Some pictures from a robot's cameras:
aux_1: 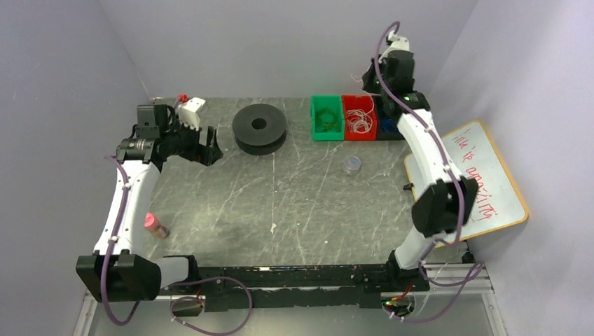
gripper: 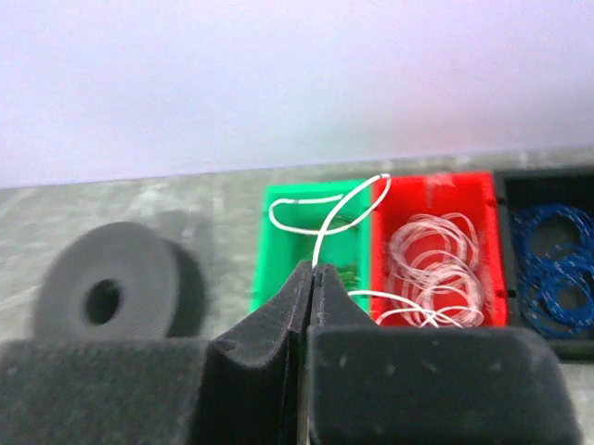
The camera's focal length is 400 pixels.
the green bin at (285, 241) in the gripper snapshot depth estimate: 47.8 centimetres.
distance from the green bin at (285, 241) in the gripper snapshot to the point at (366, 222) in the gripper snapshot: 11.1 centimetres.
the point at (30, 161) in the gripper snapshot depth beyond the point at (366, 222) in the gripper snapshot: 23.0 centimetres.
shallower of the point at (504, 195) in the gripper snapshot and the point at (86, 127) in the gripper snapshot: The point at (504, 195) in the gripper snapshot.
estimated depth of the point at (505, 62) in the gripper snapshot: 35.3 centimetres.
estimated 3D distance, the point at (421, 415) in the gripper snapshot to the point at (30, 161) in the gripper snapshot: 74.0 centimetres.
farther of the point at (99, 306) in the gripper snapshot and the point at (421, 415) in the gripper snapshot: The point at (99, 306) in the gripper snapshot.
